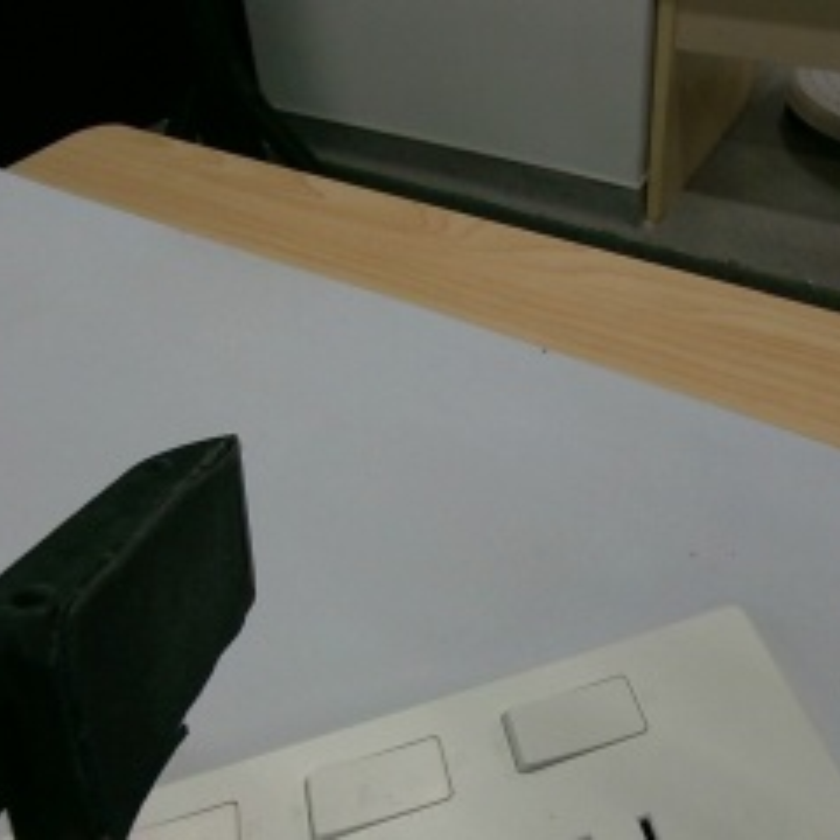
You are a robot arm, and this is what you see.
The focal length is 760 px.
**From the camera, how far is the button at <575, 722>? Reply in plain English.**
The depth of the button at <575, 722> is 0.165 m.

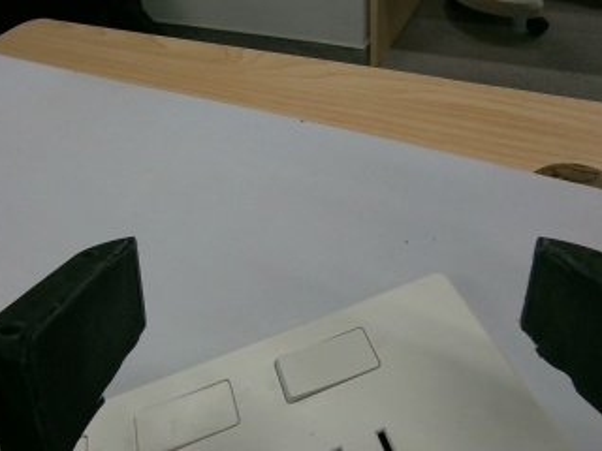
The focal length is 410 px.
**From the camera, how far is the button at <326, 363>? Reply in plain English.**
The depth of the button at <326, 363> is 0.121 m.

